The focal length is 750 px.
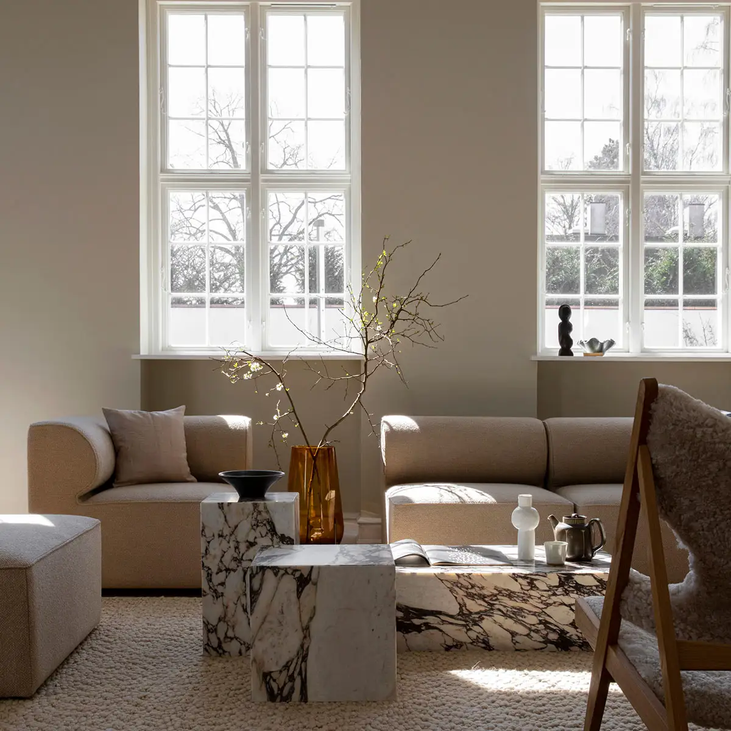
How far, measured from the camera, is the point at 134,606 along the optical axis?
340cm

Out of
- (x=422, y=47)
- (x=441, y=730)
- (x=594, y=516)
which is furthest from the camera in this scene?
(x=422, y=47)

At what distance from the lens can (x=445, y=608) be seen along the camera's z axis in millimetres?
2789

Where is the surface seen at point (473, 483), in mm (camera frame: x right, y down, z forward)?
(571, 626, 3994)

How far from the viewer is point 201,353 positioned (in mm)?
4945

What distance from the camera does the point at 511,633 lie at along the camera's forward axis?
9.21 ft

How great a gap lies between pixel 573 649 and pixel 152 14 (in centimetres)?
453

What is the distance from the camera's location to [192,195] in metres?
5.01

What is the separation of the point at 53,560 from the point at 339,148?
11.1 ft

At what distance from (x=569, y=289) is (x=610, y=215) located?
0.57 meters

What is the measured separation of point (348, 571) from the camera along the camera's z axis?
2.31 metres

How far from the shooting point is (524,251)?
15.4 feet

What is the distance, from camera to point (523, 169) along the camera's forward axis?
4.72 metres

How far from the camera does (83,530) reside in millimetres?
2846

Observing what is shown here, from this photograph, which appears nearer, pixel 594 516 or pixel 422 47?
pixel 594 516

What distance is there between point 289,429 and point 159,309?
1.18m

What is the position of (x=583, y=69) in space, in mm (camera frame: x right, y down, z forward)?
(1462, -1979, 5035)

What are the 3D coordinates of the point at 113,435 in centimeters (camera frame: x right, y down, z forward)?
(-131, 36, 390)

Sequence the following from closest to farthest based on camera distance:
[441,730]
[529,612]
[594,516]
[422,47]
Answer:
[441,730]
[529,612]
[594,516]
[422,47]

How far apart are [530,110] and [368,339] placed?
1.80 metres

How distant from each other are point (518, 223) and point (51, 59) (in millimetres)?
3123

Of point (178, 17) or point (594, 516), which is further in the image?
point (178, 17)

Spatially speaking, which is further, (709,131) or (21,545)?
(709,131)
